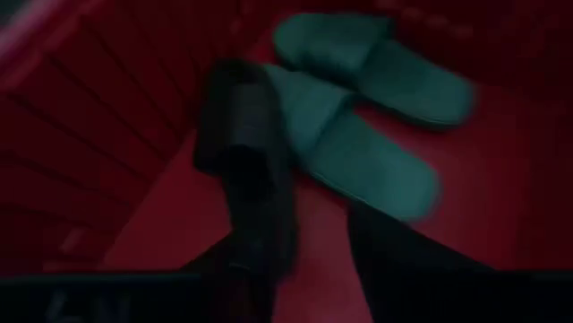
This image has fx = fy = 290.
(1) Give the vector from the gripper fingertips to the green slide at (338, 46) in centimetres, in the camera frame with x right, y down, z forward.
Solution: (4.9, -15.6, 22.6)
